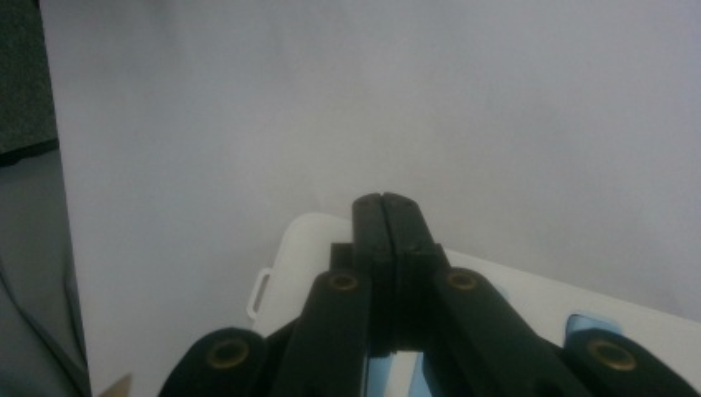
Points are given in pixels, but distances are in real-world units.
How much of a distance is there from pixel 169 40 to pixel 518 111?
0.600 feet

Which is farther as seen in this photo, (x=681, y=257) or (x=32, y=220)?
(x=32, y=220)

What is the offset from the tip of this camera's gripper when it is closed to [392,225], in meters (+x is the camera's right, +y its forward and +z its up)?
(0.002, -0.018, -0.001)

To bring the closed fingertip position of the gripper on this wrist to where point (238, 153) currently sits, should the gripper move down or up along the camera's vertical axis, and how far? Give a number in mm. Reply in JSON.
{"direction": "up", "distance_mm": 28}

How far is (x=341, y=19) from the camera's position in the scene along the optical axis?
0.192m

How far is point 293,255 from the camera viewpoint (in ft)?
0.431

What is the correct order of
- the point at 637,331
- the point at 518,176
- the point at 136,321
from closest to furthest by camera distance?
1. the point at 637,331
2. the point at 136,321
3. the point at 518,176

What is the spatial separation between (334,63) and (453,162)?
0.259ft

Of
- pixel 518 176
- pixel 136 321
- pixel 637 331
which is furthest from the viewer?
pixel 518 176

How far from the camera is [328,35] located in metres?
0.189

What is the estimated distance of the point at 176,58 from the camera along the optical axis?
0.595 ft

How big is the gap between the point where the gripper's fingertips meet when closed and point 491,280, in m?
0.053

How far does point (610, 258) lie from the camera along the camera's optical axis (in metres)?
0.166

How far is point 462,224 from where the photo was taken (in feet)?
0.549

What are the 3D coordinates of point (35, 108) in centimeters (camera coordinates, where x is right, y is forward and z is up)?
(-72.8, 82.7, 20.8)

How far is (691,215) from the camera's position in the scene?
0.173 m

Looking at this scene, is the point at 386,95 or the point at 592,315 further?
the point at 386,95

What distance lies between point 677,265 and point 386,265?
0.168m

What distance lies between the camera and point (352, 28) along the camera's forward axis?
191mm

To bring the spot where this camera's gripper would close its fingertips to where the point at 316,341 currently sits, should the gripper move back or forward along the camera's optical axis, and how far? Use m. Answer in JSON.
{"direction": "back", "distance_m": 0.056}

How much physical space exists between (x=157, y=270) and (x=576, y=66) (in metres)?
0.231

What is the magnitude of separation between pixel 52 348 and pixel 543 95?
295 mm

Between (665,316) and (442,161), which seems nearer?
(665,316)

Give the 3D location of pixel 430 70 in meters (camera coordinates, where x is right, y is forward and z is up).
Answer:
(0.042, 0.187, 0.066)

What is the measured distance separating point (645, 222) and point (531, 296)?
0.089m

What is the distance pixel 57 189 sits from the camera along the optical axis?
7.86 inches

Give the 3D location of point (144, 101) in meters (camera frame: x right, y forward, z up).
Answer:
(-0.100, 0.175, 0.047)
